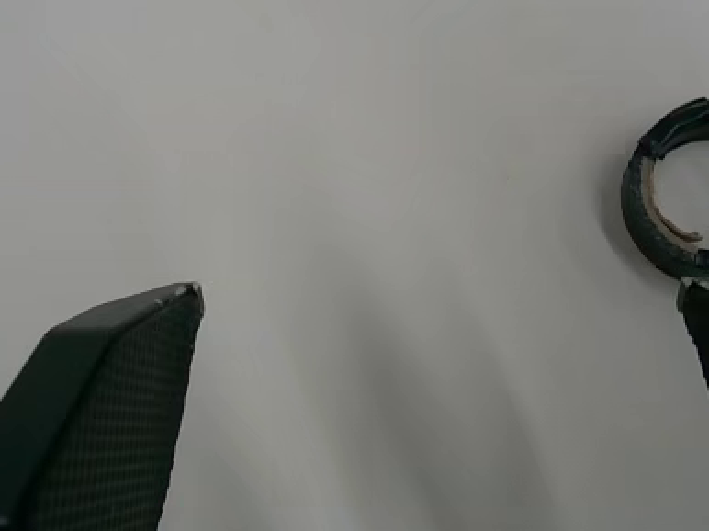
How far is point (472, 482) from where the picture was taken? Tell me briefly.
Point (472, 482) has a depth from the camera of 151 millimeters.
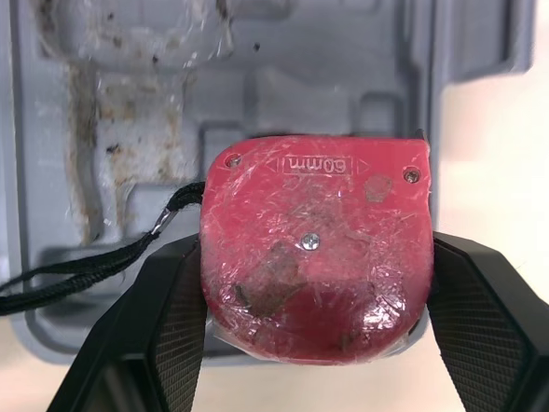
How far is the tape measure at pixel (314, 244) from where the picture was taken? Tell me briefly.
The tape measure at pixel (314, 244) has a depth from the camera of 84 millimeters.
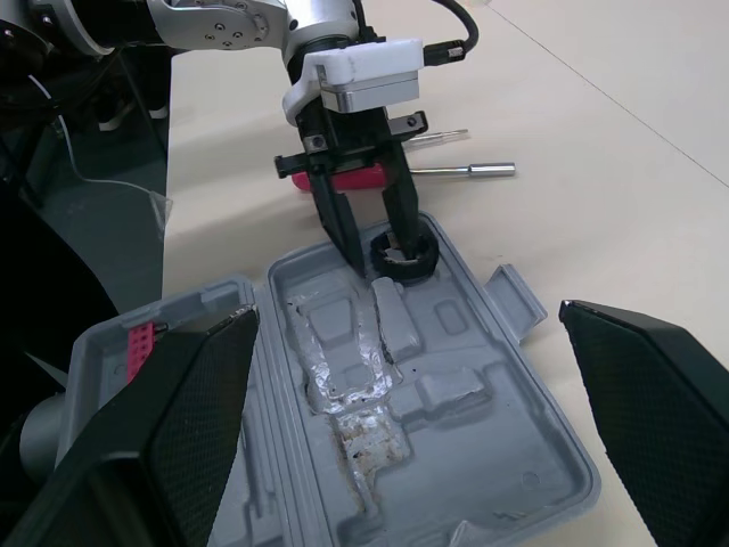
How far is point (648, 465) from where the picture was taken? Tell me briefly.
Point (648, 465) has a depth from the camera of 72 millimeters.
